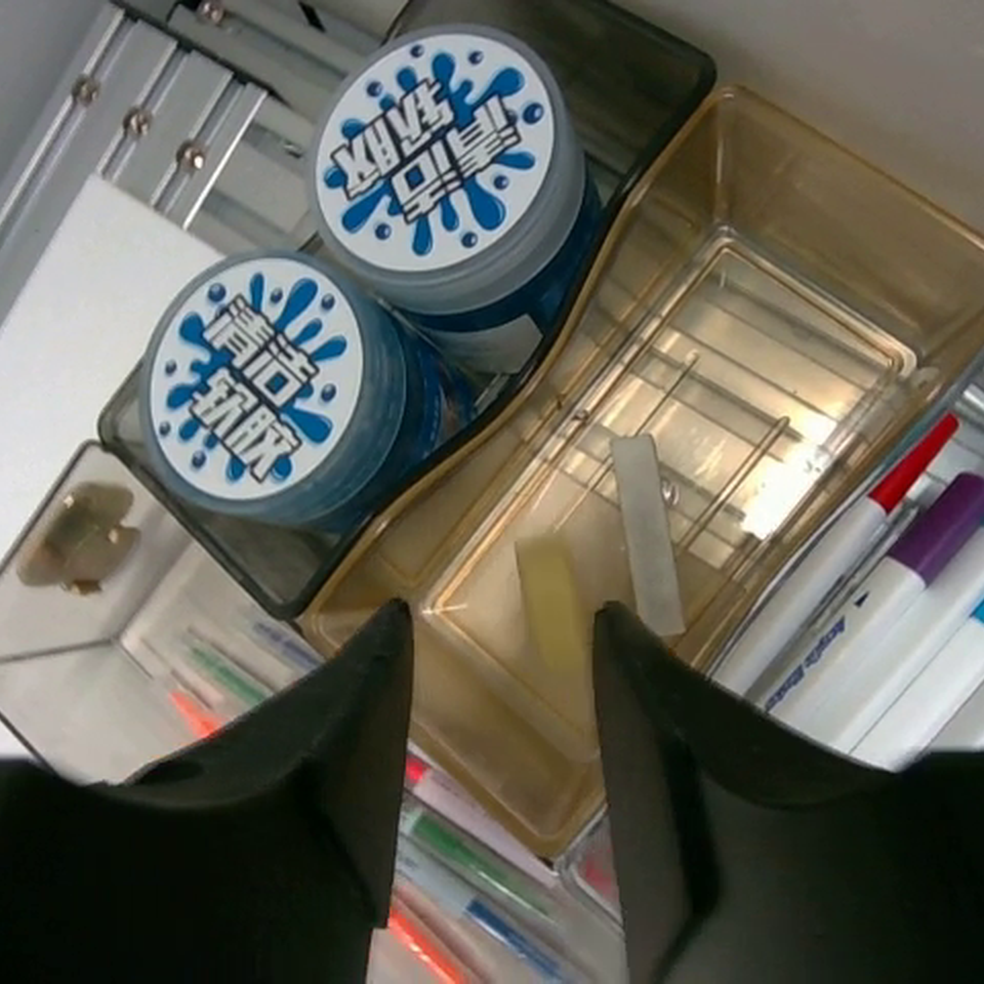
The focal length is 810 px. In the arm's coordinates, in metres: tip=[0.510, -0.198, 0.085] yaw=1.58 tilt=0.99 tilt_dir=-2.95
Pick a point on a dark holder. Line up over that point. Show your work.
Dark holder: at (669, 62)
Where the gripper would land: (592, 608)
Offset right in the image ≈ 0.032 m
Offset up in the image ≈ 0.123 m
Image right, in the arm's axes = (cos(yaw), sin(yaw)) = (cos(1.58), sin(1.58)) = (-0.009, 1.000)
Image up, in the arm's axes = (-sin(yaw), cos(yaw)) = (-1.000, -0.009)
Move = offset right × image right + offset up × image up = 0.032 × (-0.009, 1.000) + 0.123 × (-1.000, -0.009) = (-0.123, 0.031) m
Target = tip + move = (0.510, -0.198) + (-0.123, 0.031) = (0.387, -0.167) m
Length of the move = √((-0.123)² + 0.031²) = 0.127 m
Lined up already (within 0.02 m)? 0.127 ≥ 0.02, so no
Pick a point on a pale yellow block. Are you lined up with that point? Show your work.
Pale yellow block: at (550, 597)
Where the gripper would land: (592, 608)
Offset right in the image ≈ -0.012 m
Offset up in the image ≈ 0.003 m
Image right, in the arm's axes = (cos(yaw), sin(yaw)) = (cos(1.58), sin(1.58)) = (-0.009, 1.000)
Image up, in the arm's axes = (-sin(yaw), cos(yaw)) = (-1.000, -0.009)
Move = offset right × image right + offset up × image up = -0.012 × (-0.009, 1.000) + 0.003 × (-1.000, -0.009) = (-0.003, -0.012) m
Target = tip + move = (0.510, -0.198) + (-0.003, -0.012) = (0.507, -0.210) m
Length of the move = √((-0.003)² + (-0.012)²) = 0.012 m
Lined up (within 0.02 m)? 0.012 < 0.02, so yes
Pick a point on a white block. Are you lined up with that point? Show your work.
White block: at (648, 527)
Where the gripper would land: (592, 608)
Offset right in the image ≈ 0.019 m
Offset up in the image ≈ 0.022 m
Image right, in the arm's axes = (cos(yaw), sin(yaw)) = (cos(1.58), sin(1.58)) = (-0.009, 1.000)
Image up, in the arm's axes = (-sin(yaw), cos(yaw)) = (-1.000, -0.009)
Move = offset right × image right + offset up × image up = 0.019 × (-0.009, 1.000) + 0.022 × (-1.000, -0.009) = (-0.022, 0.019) m
Target = tip + move = (0.510, -0.198) + (-0.022, 0.019) = (0.488, -0.179) m
Length of the move = √((-0.022)² + 0.019²) = 0.029 m
Lined up (within 0.02 m)? 0.029 ≥ 0.02, so no
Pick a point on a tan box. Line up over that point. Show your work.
Tan box: at (915, 269)
Where the gripper would land: (592, 608)
Offset right in the image ≈ 0.087 m
Offset up in the image ≈ 0.080 m
Image right, in the arm's axes = (cos(yaw), sin(yaw)) = (cos(1.58), sin(1.58)) = (-0.009, 1.000)
Image up, in the arm's axes = (-sin(yaw), cos(yaw)) = (-1.000, -0.009)
Move = offset right × image right + offset up × image up = 0.087 × (-0.009, 1.000) + 0.080 × (-1.000, -0.009) = (-0.081, 0.086) m
Target = tip + move = (0.510, -0.198) + (-0.081, 0.086) = (0.429, -0.112) m
Length of the move = √((-0.081)² + 0.086²) = 0.118 m
Lined up already (within 0.02 m)? 0.118 ≥ 0.02, so no
